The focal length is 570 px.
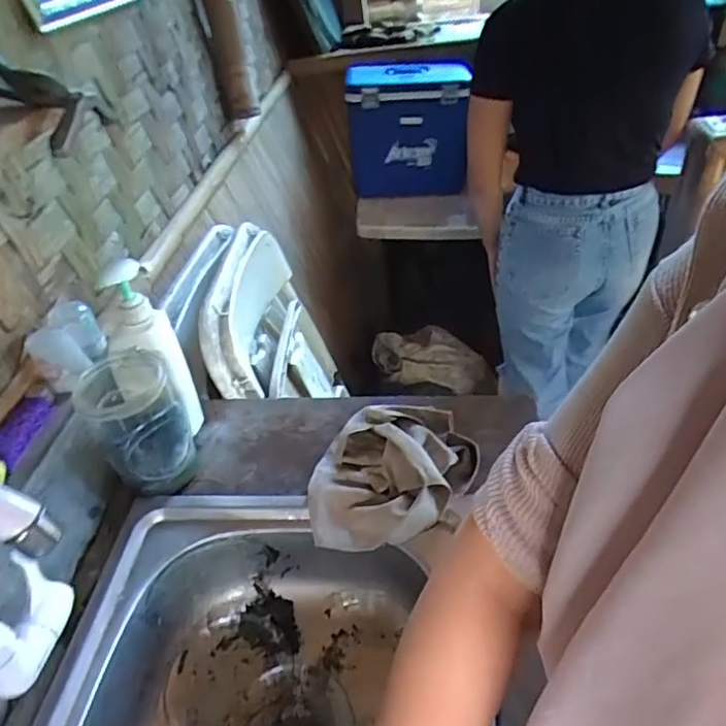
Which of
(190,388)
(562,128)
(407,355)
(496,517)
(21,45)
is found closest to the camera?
(496,517)

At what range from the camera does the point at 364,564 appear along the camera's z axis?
0.66 meters

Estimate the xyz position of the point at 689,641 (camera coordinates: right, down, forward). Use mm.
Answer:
(102, 87, 180)

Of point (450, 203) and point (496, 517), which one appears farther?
point (450, 203)

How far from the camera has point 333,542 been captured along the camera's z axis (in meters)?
0.60

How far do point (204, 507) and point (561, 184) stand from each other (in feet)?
2.85

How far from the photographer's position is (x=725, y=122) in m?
1.08

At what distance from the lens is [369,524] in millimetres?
602

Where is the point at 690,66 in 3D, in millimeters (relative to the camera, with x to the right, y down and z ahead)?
(572, -518, 1003)

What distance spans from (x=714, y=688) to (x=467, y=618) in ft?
0.54

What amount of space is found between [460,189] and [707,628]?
178.8cm

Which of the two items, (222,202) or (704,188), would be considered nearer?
(704,188)

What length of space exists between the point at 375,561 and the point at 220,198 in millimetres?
959

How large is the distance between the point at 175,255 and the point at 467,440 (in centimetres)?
66.3

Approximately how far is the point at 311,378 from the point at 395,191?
948mm

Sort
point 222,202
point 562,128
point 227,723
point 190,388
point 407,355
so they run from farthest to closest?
1. point 407,355
2. point 222,202
3. point 562,128
4. point 190,388
5. point 227,723

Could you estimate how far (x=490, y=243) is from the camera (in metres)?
1.30

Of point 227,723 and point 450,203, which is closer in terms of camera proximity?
point 227,723

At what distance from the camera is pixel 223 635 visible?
0.66 meters

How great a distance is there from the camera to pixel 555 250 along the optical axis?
3.662ft

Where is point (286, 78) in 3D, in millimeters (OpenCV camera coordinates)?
(-239, -885, 1790)

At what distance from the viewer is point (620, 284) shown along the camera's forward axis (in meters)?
1.18

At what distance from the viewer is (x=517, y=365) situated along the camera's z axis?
4.280 feet
